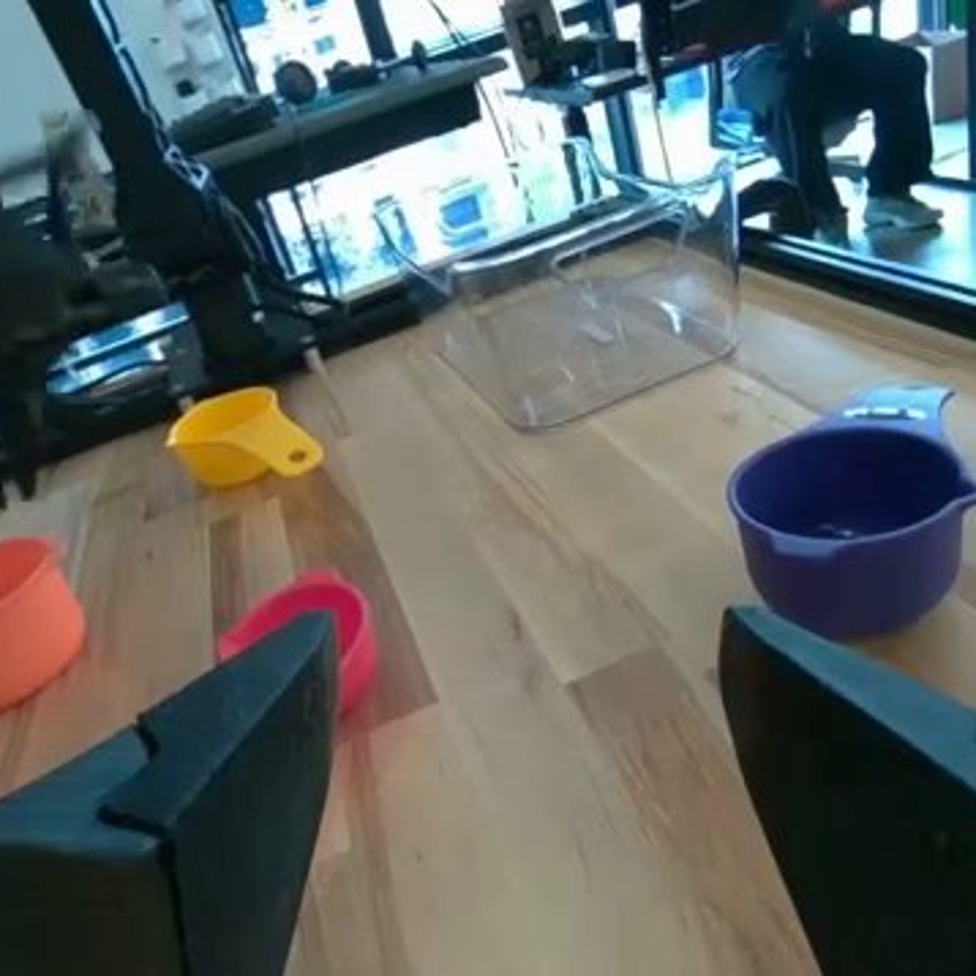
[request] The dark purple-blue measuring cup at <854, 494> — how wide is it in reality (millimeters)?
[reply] 74
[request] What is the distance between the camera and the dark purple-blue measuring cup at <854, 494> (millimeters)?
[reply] 333
